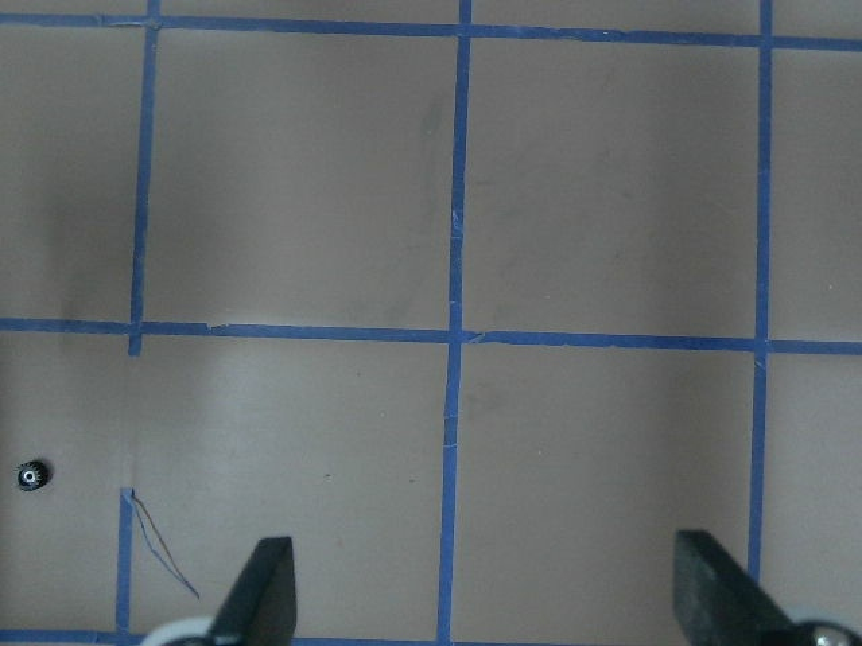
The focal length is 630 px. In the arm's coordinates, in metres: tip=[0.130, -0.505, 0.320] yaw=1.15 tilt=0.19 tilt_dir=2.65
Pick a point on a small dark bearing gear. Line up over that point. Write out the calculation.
Small dark bearing gear: pixel (34, 474)
Spot straight below the gripper: (446, 432)
Offset right in the picture: about -0.314 m
Offset up in the picture: about -0.025 m
Picture right, in the arm's axes = (cos(yaw), sin(yaw)) = (cos(1.15), sin(1.15)) = (0.408, 0.913)
Picture up, in the arm's axes = (-sin(yaw), cos(yaw)) = (-0.913, 0.408)
Move = offset right * picture right + offset up * picture up = -0.314 * (0.408, 0.913) + (-0.025) * (-0.913, 0.408) = (-0.105, -0.297) m
Goal = tip + move = (0.130, -0.505) + (-0.105, -0.297) = (0.025, -0.802) m
Distance to move = sqrt((-0.105)^2 + (-0.297)^2) = 0.315 m
Already lined up (within 0.02 m)? 0.315 >= 0.02, so no
